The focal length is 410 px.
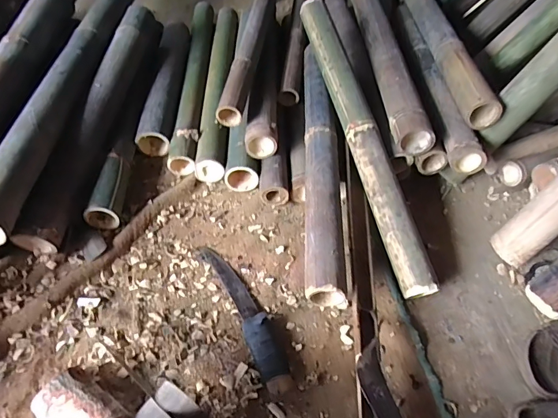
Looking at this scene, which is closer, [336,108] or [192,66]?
[336,108]

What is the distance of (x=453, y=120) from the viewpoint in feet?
2.571

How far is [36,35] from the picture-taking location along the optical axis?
823 millimetres

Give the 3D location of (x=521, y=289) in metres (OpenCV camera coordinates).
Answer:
(0.427, 0.143, 0.730)

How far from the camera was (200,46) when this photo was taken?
106.2 centimetres

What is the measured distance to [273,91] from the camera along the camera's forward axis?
87.8cm

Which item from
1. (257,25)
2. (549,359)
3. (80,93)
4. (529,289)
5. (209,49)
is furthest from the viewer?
(209,49)

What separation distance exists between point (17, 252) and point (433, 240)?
75.5cm

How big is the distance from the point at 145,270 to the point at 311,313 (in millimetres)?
297

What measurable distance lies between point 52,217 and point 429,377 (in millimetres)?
656

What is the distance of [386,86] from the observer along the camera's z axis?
2.695 feet

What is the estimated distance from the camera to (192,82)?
96.2 centimetres

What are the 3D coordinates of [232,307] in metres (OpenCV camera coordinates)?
(-0.077, 0.163, 0.676)

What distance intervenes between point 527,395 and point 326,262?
0.363 m

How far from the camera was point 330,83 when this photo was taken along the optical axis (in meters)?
0.828

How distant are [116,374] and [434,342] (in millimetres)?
493

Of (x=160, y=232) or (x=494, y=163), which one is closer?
(x=160, y=232)

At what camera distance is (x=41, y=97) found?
2.394 ft

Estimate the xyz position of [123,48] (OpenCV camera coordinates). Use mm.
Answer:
(-334, -346, 878)

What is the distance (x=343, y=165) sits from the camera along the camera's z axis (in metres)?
0.776

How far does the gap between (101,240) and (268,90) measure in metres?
0.451

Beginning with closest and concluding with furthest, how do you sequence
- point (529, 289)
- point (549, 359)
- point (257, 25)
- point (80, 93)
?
point (549, 359), point (529, 289), point (80, 93), point (257, 25)

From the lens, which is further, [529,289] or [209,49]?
[209,49]
